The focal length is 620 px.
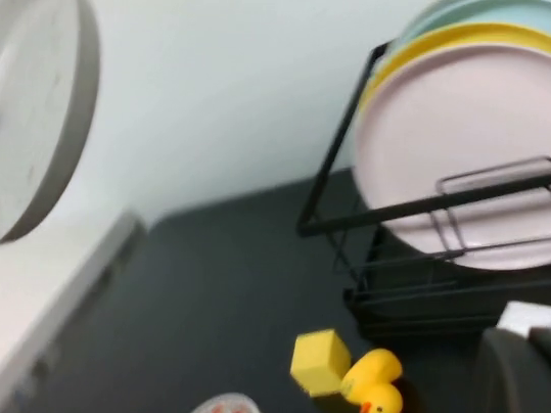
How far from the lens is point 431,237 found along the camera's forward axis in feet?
1.665

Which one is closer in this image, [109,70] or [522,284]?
[522,284]

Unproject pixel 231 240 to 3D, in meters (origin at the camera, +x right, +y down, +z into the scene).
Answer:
(-0.053, 0.041, 0.747)

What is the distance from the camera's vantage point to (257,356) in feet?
1.891

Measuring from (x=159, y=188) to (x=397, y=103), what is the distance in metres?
0.556

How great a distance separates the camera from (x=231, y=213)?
797mm

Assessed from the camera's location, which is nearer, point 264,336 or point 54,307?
point 264,336

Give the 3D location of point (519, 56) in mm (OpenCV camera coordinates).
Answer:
(159, -98, 407)

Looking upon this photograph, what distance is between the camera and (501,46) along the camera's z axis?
40.0 centimetres

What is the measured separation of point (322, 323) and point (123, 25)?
0.452 meters

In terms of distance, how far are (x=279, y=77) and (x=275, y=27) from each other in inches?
2.54

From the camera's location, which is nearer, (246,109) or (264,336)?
(264,336)

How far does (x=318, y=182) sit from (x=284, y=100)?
0.290 meters

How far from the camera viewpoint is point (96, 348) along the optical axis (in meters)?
0.720

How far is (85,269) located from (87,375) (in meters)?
0.224

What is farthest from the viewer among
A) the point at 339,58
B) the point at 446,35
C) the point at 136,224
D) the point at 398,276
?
the point at 136,224

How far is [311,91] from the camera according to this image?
76.0cm

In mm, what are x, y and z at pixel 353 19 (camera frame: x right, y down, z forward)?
(85, -205, 685)

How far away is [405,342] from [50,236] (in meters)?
0.699

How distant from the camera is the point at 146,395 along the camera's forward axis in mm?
612

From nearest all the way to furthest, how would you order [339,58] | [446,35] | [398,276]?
[446,35] → [398,276] → [339,58]

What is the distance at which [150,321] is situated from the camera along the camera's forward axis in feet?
2.311

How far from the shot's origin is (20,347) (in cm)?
79.5
